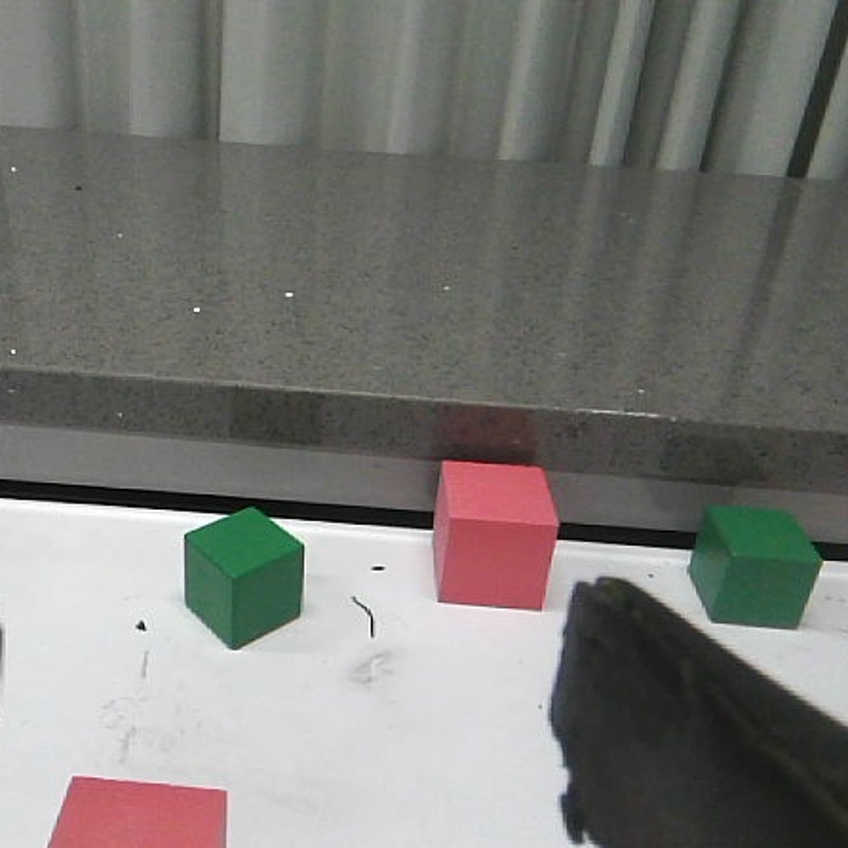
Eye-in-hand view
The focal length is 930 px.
[request] Is the red cube at <495, 514> narrow enough to fit in a gripper that opens to 0.04 meters? Return JSON.
[reply] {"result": false}
[request] The green cube at <242, 559> is where the red cube at <495, 514> has to end up. Which way does it move, left or right? Return JSON.
[reply] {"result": "left"}
